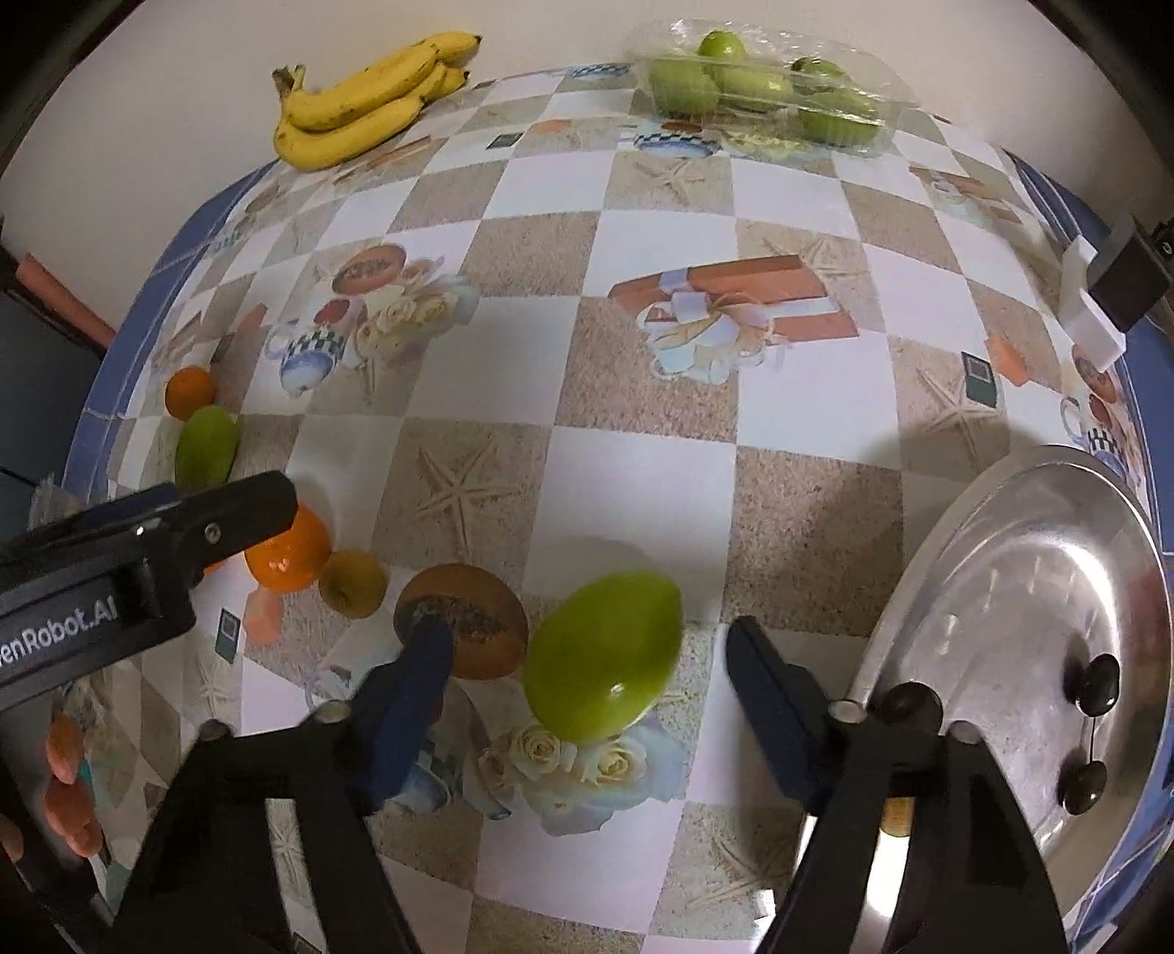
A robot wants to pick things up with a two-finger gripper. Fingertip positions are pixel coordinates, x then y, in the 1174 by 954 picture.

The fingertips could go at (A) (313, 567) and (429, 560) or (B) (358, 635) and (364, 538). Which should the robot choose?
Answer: B

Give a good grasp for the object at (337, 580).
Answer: [[358, 647], [374, 526]]

